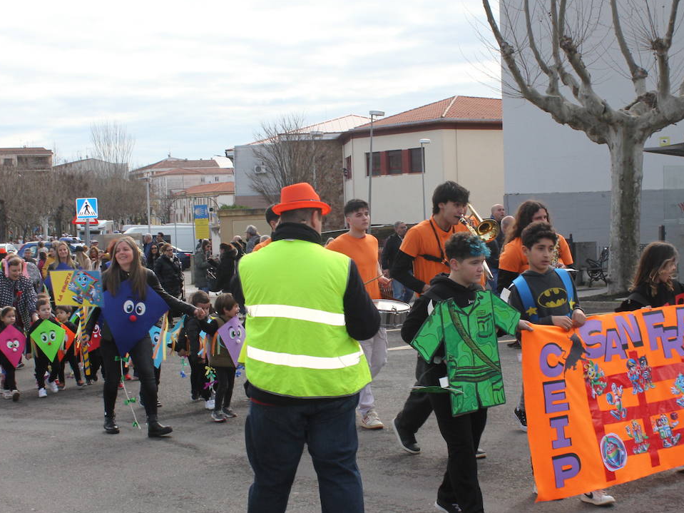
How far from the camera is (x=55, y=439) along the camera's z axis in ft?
26.8

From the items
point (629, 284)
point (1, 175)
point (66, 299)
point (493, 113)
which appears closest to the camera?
point (66, 299)

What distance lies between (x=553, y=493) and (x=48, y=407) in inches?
264

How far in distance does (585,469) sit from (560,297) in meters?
1.20

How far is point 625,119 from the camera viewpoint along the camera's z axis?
16715mm

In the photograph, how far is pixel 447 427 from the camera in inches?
194

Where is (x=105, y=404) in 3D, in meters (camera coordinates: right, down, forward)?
(-2.17, 1.36, 8.41)

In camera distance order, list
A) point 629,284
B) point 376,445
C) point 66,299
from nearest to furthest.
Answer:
point 376,445 → point 66,299 → point 629,284

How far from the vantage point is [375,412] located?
321 inches

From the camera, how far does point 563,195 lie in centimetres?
2816

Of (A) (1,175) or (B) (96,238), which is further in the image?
(A) (1,175)

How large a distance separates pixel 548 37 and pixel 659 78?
32.5 feet

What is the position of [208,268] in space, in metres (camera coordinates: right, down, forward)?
(-3.41, 0.31, 23.45)

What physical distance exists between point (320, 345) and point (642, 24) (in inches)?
871

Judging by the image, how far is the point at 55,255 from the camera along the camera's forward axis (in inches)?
555

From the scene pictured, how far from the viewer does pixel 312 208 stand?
4.63 metres

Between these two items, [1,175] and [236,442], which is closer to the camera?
[236,442]

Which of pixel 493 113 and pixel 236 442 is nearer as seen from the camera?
pixel 236 442

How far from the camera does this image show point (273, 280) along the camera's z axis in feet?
14.4

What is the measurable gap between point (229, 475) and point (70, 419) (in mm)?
3338

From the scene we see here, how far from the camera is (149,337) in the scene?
805 centimetres

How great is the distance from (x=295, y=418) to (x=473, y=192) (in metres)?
47.6

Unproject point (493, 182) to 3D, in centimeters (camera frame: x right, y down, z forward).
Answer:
(859, -421, 5147)
